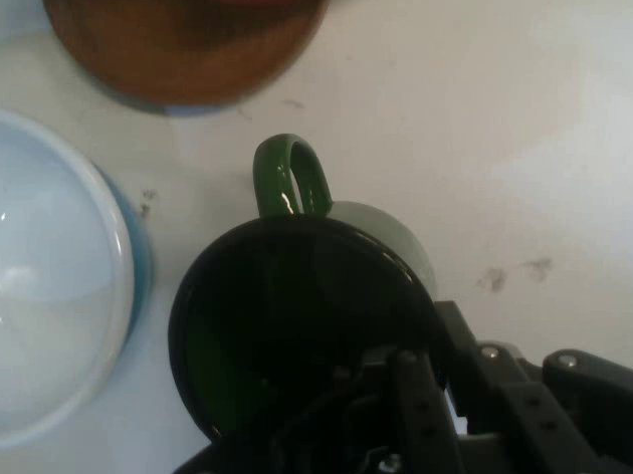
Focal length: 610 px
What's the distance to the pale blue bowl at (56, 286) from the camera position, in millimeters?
Maybe 313 mm.
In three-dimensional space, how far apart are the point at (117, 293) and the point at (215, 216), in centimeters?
Somewhere around 7.4 cm.
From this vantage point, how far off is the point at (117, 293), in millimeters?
244 mm.
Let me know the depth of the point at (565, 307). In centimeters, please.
Around 27.5 cm.
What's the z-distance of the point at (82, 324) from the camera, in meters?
I'd say 0.308 m.
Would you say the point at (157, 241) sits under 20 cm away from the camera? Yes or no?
no
